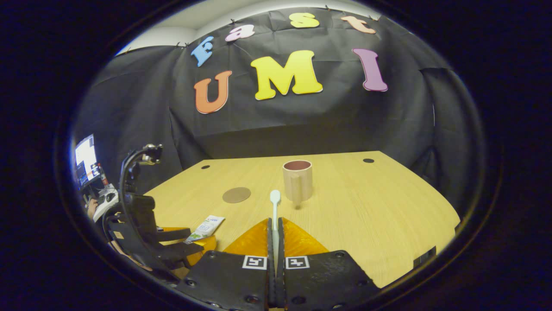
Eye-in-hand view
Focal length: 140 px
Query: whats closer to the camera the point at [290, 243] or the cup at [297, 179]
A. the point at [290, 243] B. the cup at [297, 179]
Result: A.
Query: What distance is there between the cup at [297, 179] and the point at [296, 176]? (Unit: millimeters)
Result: 8 millimeters.
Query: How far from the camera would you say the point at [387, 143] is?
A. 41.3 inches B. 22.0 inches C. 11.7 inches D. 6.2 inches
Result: B.
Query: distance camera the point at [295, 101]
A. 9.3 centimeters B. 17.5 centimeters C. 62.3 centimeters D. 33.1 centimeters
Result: C.
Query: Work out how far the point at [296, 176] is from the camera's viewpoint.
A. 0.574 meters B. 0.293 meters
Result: B.
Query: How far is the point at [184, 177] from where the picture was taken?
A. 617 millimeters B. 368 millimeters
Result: A.
